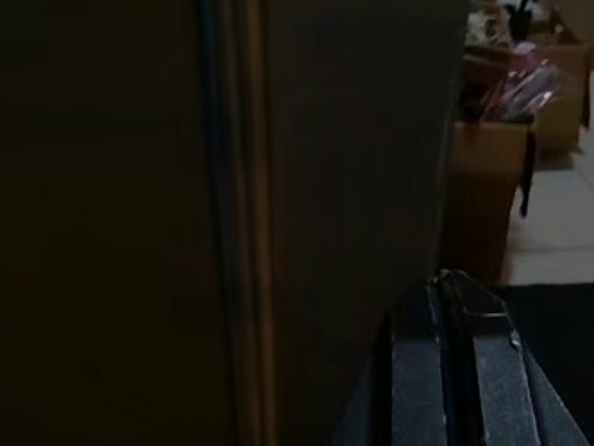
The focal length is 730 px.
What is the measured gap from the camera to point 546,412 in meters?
0.07

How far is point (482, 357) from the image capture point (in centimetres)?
7.7

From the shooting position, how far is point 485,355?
77mm

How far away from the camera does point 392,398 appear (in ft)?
0.25
